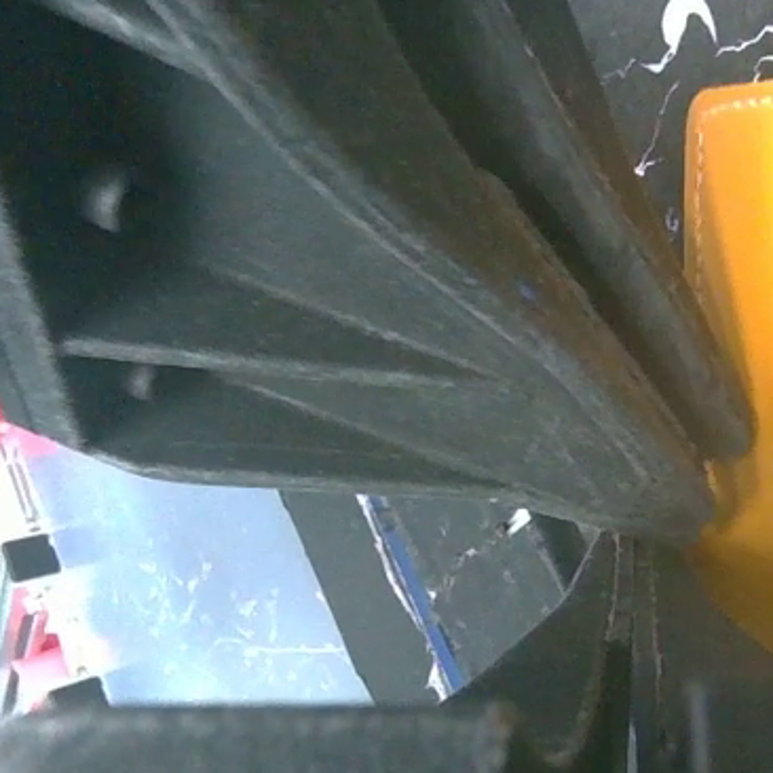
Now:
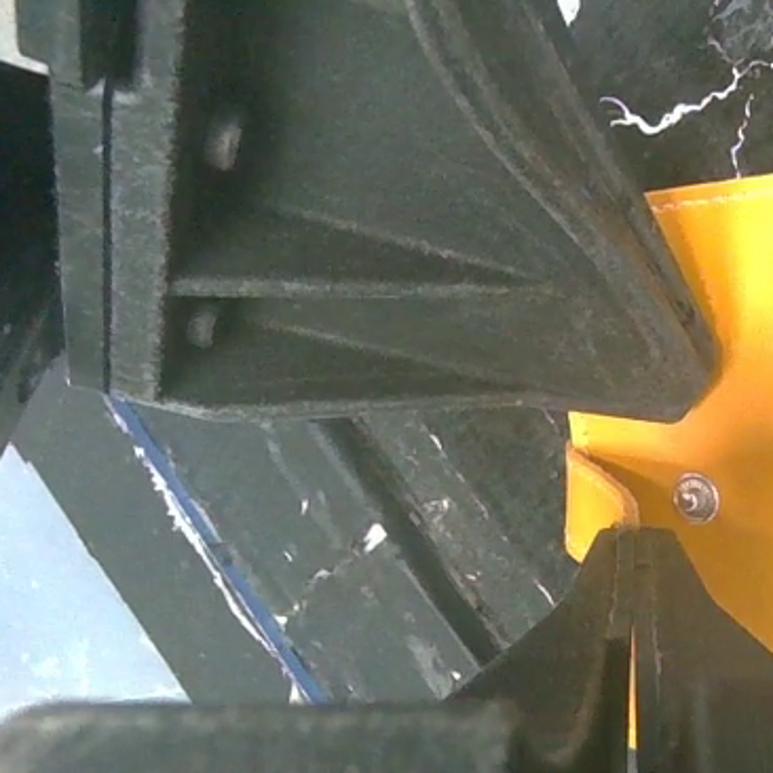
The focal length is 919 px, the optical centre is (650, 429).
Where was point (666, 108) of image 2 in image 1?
out of view
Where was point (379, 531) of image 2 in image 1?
[524, 515]
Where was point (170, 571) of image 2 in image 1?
[341, 529]
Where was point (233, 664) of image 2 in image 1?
[386, 634]
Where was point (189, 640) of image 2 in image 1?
[353, 604]
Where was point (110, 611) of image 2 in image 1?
[296, 563]
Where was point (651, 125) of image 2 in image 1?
out of view
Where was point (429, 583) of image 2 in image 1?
[568, 577]
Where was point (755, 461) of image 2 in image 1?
out of view
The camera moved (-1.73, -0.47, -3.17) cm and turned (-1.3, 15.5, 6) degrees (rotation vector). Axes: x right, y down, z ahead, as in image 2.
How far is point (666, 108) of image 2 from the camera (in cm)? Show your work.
Match in image 1: out of view, so can't triangulate
Depth ~ 17.3 cm
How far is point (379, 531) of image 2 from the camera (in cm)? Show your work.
Match in image 1: (524, 515)
Lens distortion: small
With the camera's turn undone = (524, 515) rotated by (1.3, -15.5, -6) degrees = (265, 527)
Disparity in x = 265 - 379 = -114 px
Pixels from centre = 265 - 650 = -385 px
Depth = (focal length * move right - pixels from centre * move ahead) / disparity = (919 * (-1.73) - (-385) * (-3.17)) / (-114) = (-1589.87 - 1220.45) / (-114) = -2810.32 / (-114) = 24.7 cm
